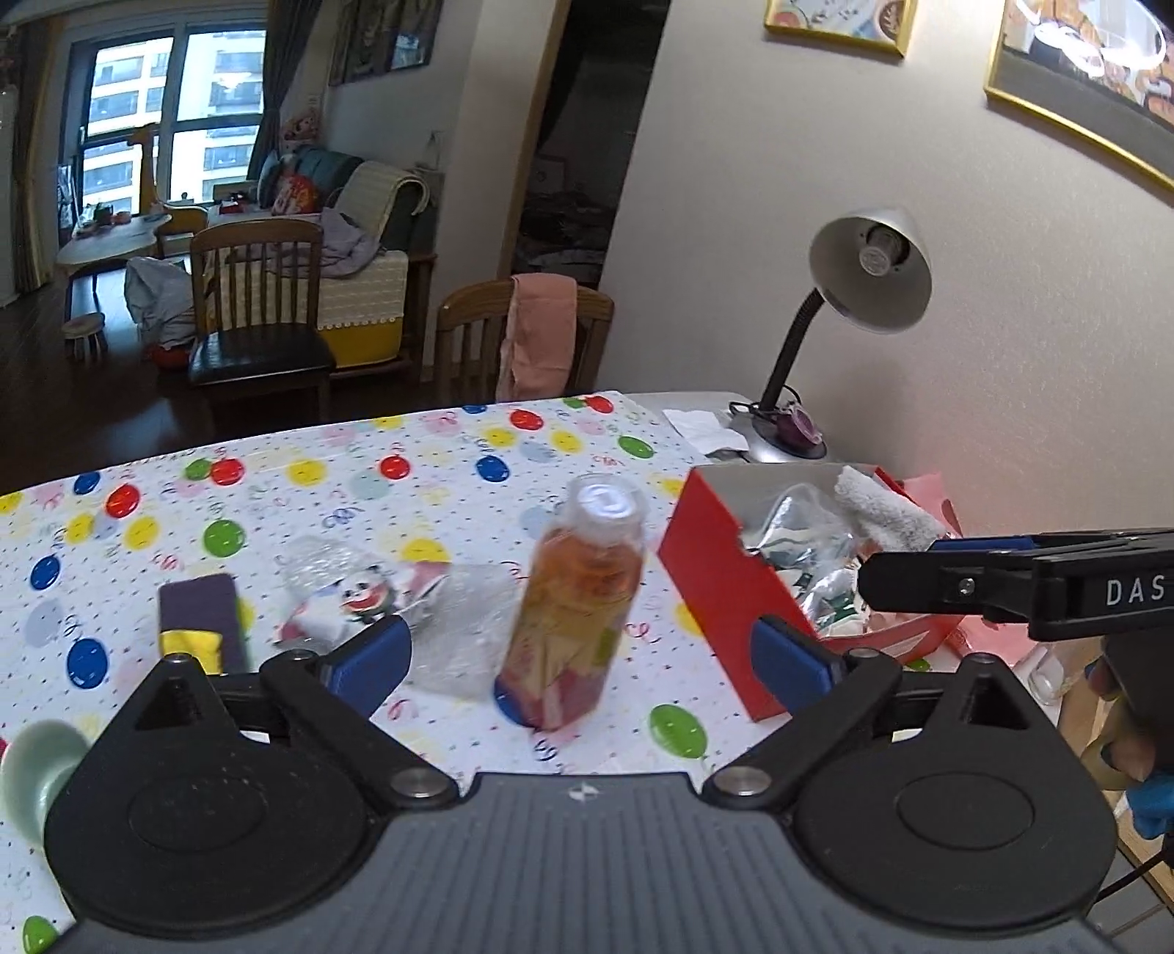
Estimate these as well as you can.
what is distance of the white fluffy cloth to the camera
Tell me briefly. Estimated at 19.5 inches.
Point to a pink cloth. (540,335)
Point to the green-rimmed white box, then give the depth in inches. I can't spot any green-rimmed white box.
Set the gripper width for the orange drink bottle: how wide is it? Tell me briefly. Best guess: 2.4 inches.
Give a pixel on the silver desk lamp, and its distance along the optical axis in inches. (844,309), 21.9 inches
